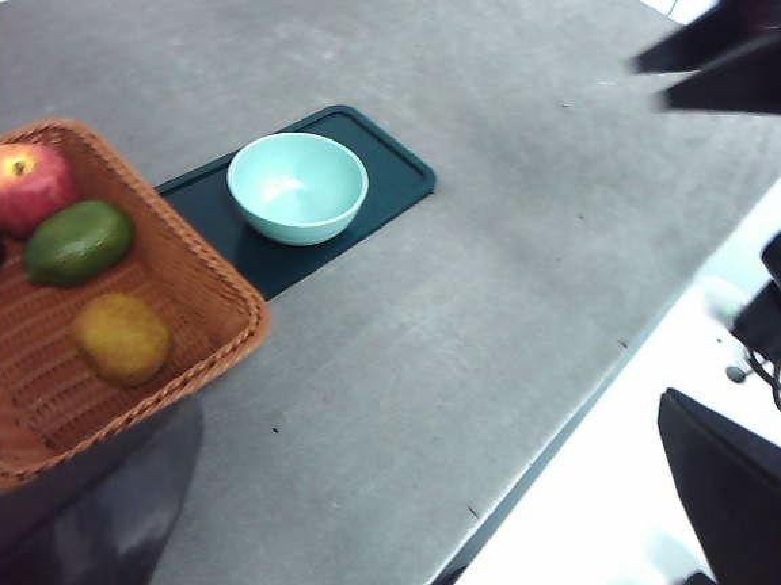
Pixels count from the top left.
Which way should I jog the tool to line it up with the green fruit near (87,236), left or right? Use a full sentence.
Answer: In this image, the green fruit near (87,236) sits on the gripper's left.
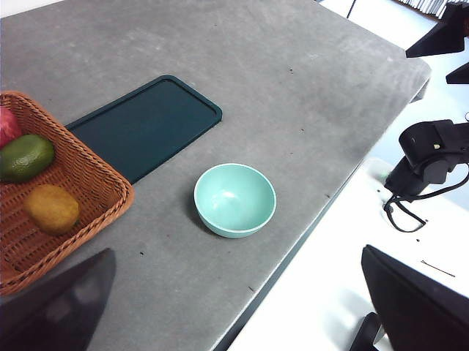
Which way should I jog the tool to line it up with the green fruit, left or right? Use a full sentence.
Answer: In this image, the green fruit sits on the gripper's left.
